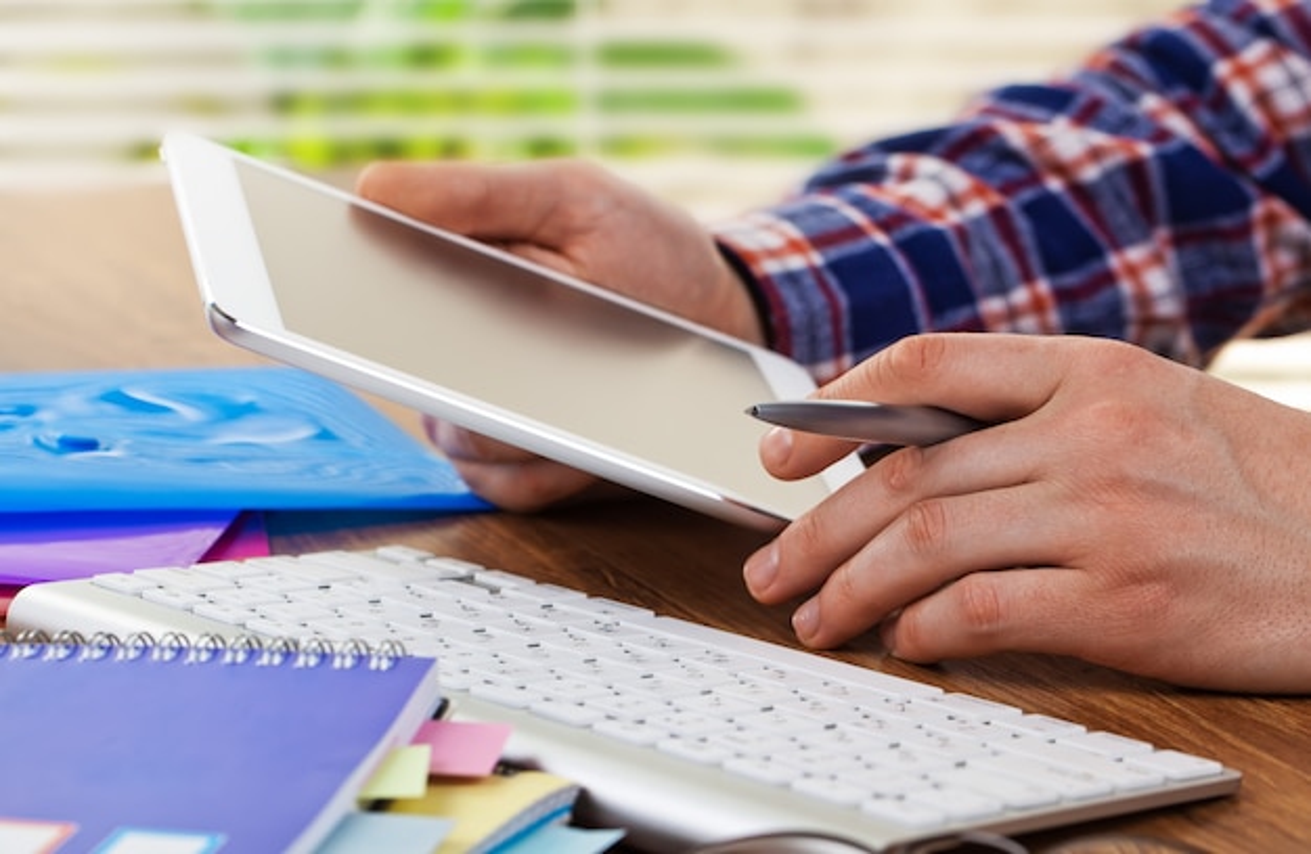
the white tablet at [482, 335] overall length: 193 millimeters.
distant one of the white tablet at [482, 335], the pink sticky note at [463, 746]: The white tablet.
the pink sticky note at [463, 746] / the white tablet at [482, 335] distance: 225 millimeters.
